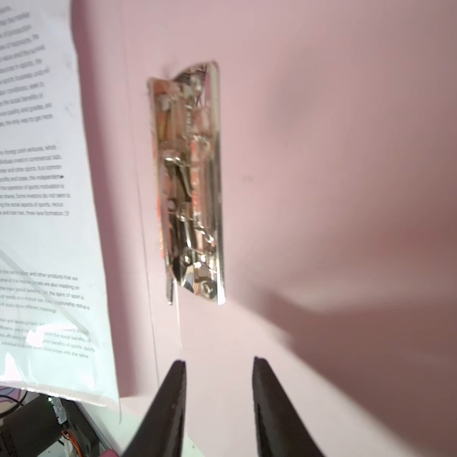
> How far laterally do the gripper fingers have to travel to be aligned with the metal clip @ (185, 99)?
1.1 centimetres left
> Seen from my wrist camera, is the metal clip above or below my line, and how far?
8.4 centimetres up
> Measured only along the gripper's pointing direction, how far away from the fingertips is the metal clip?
5.5 centimetres
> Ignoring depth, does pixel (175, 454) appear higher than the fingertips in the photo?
no
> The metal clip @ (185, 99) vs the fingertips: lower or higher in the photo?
higher
